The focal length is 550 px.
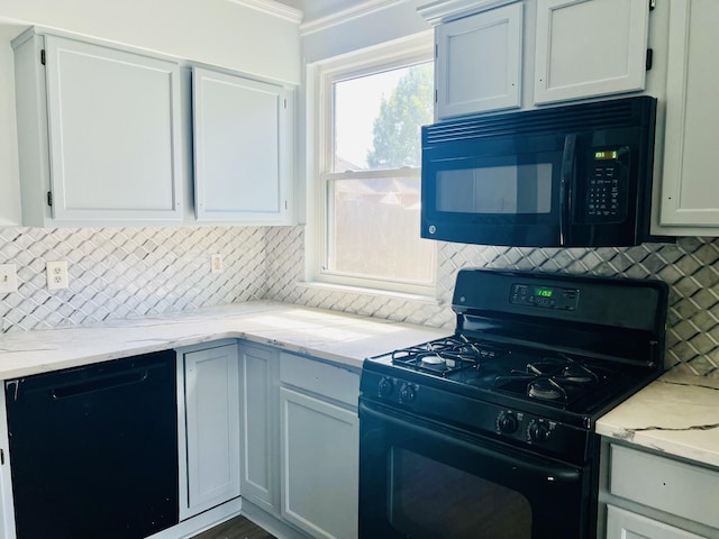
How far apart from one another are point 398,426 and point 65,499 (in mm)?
1219

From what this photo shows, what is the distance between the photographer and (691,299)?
172 centimetres

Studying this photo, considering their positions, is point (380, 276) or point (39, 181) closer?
point (39, 181)

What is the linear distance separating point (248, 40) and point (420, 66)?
0.83 metres

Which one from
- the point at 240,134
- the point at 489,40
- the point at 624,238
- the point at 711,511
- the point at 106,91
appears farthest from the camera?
the point at 240,134

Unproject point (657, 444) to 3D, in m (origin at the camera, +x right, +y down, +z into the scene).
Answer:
(0.66, 0.39, 1.22)

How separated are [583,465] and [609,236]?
0.62 meters

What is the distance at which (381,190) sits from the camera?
2.73 metres

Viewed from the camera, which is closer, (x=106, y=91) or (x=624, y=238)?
(x=624, y=238)

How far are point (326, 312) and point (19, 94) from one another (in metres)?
1.59

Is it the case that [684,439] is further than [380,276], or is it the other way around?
[380,276]

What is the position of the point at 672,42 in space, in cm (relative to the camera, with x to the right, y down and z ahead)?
(83, -61, 146)

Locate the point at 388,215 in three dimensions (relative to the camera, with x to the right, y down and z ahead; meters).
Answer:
(0.14, -0.27, 2.70)

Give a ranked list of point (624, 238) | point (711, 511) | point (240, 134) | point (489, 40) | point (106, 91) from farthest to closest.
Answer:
point (240, 134)
point (106, 91)
point (489, 40)
point (624, 238)
point (711, 511)

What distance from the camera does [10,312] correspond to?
88.4 inches

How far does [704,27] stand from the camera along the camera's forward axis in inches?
55.7

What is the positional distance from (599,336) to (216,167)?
5.81ft

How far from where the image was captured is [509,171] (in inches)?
67.8

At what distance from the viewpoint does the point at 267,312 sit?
109 inches

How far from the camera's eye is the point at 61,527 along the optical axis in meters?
1.92

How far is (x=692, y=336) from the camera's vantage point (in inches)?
67.6

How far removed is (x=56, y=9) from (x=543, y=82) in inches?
68.4

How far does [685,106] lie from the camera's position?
1.46m
